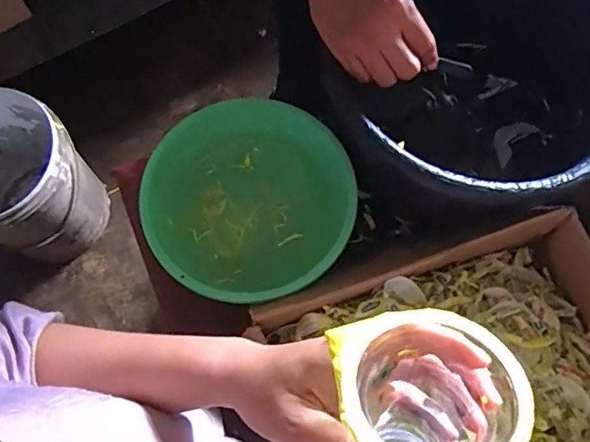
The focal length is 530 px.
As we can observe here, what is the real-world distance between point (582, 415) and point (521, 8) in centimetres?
40.7

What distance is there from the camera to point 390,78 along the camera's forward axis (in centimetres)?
45.6

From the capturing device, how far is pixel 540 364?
501 mm

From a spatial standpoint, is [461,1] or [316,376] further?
[461,1]

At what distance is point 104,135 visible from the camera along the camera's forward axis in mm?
1562

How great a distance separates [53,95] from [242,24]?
557 mm

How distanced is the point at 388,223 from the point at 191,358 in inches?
15.14

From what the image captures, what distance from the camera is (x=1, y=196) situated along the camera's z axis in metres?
1.269

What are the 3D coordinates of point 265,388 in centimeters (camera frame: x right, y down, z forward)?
(-1.5, 8.6, 26.7)

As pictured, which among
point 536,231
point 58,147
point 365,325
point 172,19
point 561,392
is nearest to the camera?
point 365,325

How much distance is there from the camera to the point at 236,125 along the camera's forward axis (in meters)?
0.620

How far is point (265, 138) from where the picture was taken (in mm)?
630

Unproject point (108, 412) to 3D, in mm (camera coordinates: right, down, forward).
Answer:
(-103, 106, 289)

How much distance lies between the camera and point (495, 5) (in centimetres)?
55.9

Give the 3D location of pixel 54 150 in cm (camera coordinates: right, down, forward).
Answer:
(-47.7, -14.1, 103.2)

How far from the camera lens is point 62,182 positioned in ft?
3.456

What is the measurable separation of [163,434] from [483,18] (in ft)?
1.704

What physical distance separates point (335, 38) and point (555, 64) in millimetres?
268

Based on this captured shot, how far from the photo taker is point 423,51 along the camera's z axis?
0.444 meters

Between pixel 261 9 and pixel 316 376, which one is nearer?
pixel 316 376

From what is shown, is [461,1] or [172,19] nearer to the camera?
[461,1]

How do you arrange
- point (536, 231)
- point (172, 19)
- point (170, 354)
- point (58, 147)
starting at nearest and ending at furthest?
point (170, 354) → point (536, 231) → point (58, 147) → point (172, 19)

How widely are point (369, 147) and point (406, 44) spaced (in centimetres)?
28.4
